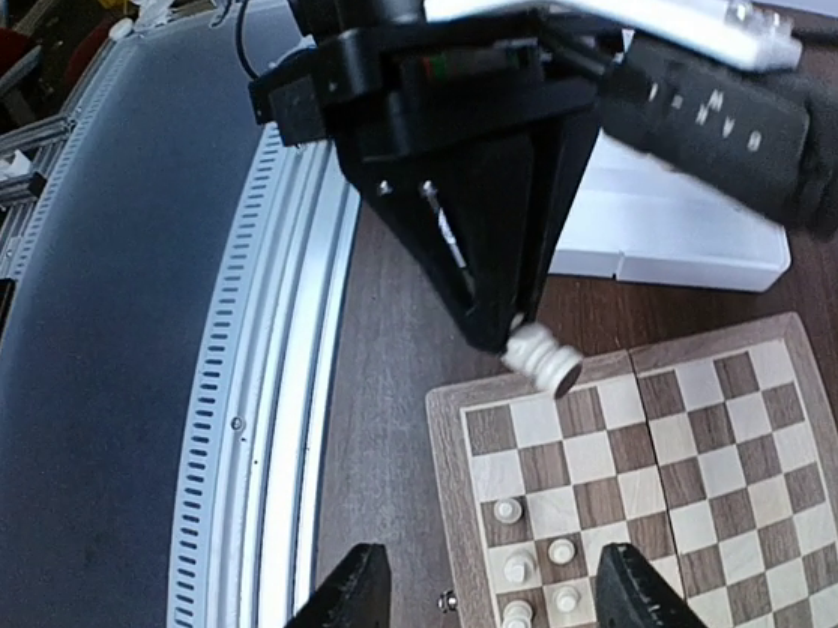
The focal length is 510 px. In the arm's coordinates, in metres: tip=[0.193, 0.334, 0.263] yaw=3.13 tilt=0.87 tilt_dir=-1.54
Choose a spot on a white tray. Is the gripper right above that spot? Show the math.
White tray: at (673, 236)
Going straight down, the gripper lands at: (512, 544)
Error right in the image ≈ 0.139 m
Error up in the image ≈ 0.228 m
Image right, in the arm's axes = (cos(yaw), sin(yaw)) = (cos(3.13), sin(3.13)) = (-1.000, 0.012)
Image up, in the arm's axes = (-sin(yaw), cos(yaw)) = (-0.012, -1.000)
Move = error right × image right + error up × image up = 0.139 × (-1.000, 0.012) + 0.228 × (-0.012, -1.000) = (-0.142, -0.226) m
Target = tip + move = (0.193, 0.334) + (-0.142, -0.226) = (0.051, 0.108) m
Distance to move = √((-0.142)² + (-0.226)²) = 0.267 m
Lined up (within 0.02 m)? 0.267 ≥ 0.02, so no
